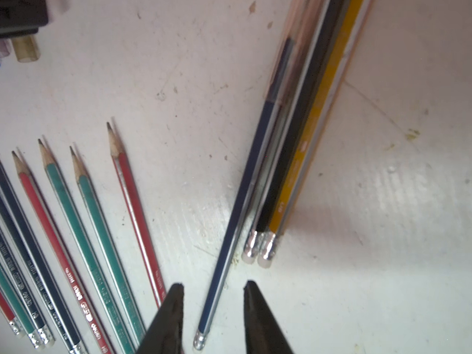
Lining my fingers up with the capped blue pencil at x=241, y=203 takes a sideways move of one centimetre right.
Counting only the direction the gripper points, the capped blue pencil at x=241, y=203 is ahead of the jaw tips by three centimetres.
